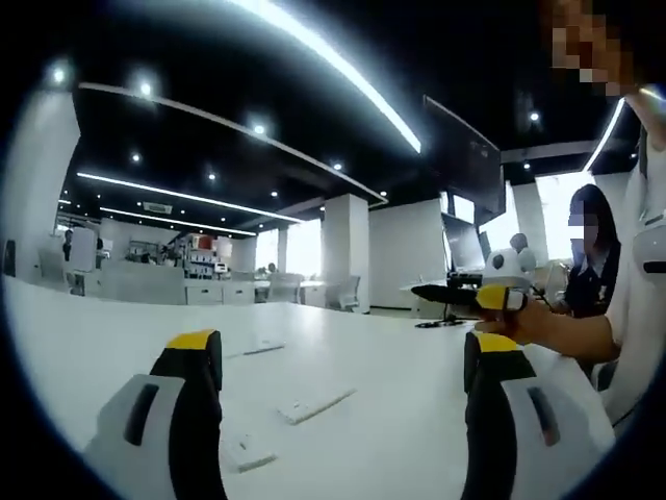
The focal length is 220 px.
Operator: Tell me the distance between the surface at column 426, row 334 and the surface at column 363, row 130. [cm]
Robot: 301.9
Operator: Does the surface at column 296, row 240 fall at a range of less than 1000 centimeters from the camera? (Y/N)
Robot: Y
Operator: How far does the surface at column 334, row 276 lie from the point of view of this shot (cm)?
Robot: 473.4
